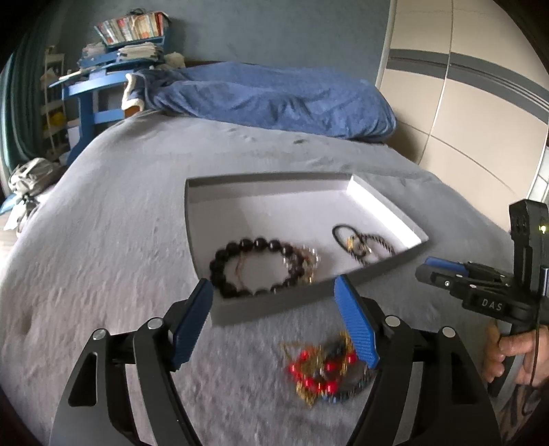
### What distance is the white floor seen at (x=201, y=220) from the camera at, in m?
I'd estimate 0.247 meters.

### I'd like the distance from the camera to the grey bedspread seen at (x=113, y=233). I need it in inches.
That's 7.8 inches.

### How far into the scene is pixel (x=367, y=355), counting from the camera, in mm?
It's 63 millimeters away.

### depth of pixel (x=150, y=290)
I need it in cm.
Maybe 16.0 centimeters.

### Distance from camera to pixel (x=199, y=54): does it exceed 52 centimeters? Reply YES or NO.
YES

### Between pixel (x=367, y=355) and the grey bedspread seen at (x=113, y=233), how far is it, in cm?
26.7 centimeters

